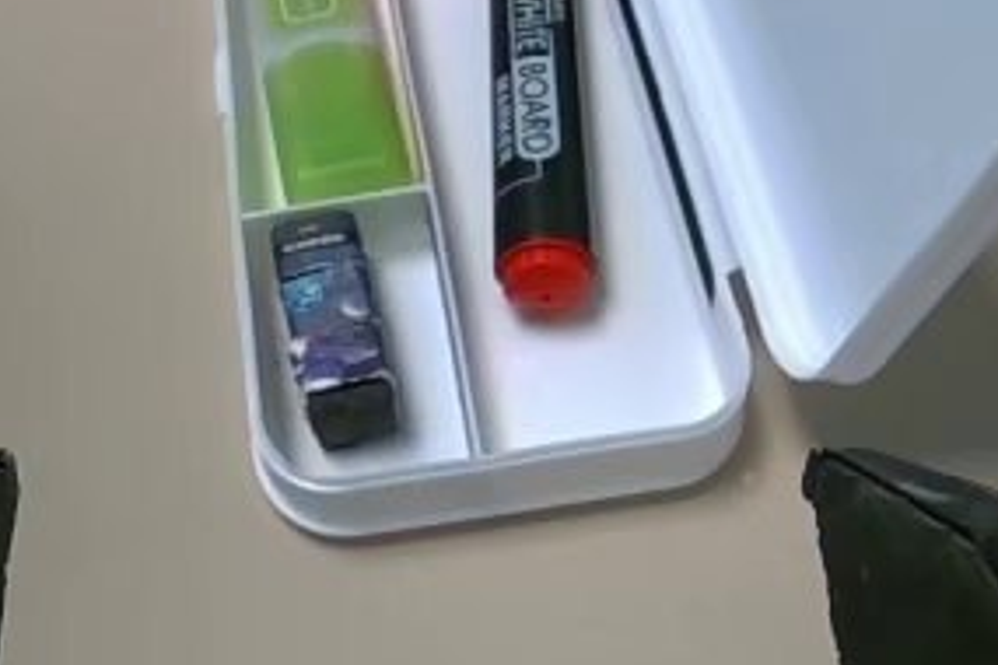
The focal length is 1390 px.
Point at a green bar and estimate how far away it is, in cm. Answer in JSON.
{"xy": [330, 89], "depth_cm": 25.7}
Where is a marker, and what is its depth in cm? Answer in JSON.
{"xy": [548, 260], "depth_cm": 23.1}
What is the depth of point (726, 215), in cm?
23.7
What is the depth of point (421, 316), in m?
0.243
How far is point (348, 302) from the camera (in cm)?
24.0
